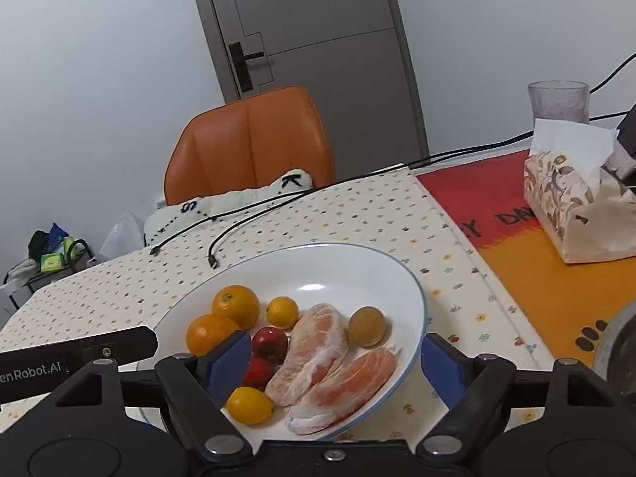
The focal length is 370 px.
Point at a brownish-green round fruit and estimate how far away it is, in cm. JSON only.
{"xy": [367, 325], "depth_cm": 23.9}
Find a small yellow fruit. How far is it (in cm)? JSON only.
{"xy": [280, 312], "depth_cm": 27.7}
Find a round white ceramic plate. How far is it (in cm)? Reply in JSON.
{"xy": [347, 276], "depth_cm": 29.9}
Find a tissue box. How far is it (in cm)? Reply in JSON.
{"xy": [593, 220], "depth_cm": 24.8}
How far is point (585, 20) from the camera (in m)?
0.53
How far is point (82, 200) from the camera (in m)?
1.64
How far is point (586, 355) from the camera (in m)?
0.19
